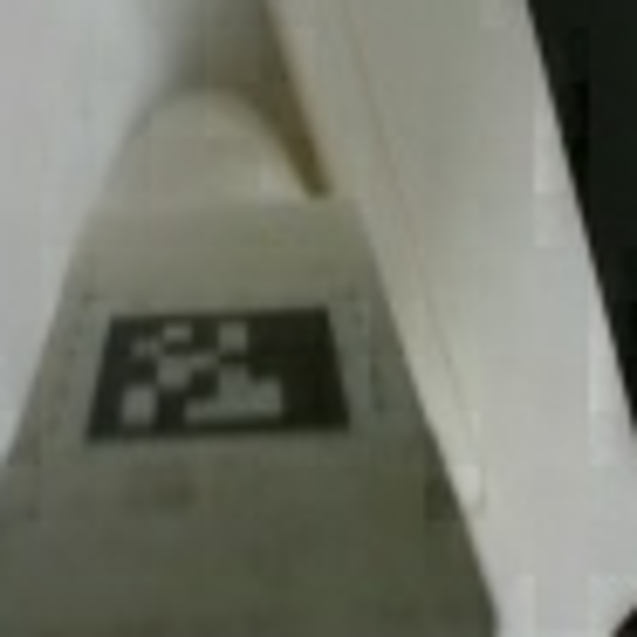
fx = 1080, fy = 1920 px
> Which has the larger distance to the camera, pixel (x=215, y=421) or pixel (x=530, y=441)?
pixel (x=530, y=441)
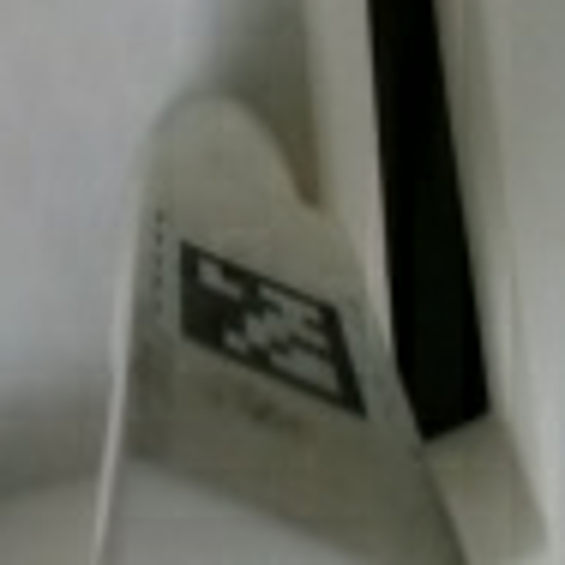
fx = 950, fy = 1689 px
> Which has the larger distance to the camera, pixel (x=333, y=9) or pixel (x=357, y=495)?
pixel (x=333, y=9)
